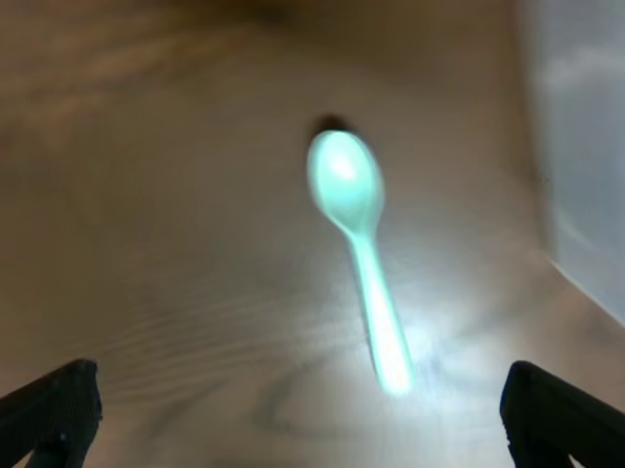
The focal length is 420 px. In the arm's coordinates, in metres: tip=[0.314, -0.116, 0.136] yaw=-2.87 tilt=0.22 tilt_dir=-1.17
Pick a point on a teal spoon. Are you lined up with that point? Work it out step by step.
Teal spoon: pixel (345, 176)
Spot straight below the gripper: (300, 233)
Gap right in the picture: about 0.024 m
Gap up in the picture: about 0.033 m
Picture right, in the arm's axes = (cos(yaw), sin(yaw)) = (cos(-2.87), sin(-2.87)) = (-0.963, -0.268)
Picture up, in the arm's axes = (-sin(yaw), cos(yaw)) = (0.268, -0.963)
Move = gap right * picture right + gap up * picture up = 0.024 * (-0.963, -0.268) + 0.033 * (0.268, -0.963) = (-0.014, -0.038) m
Target = tip + move = (0.314, -0.116) + (-0.014, -0.038) = (0.300, -0.154) m
Distance to move = sqrt((-0.014)^2 + (-0.038)^2) = 0.040 m
Lined up (within 0.02 m)? 0.040 >= 0.02, so no
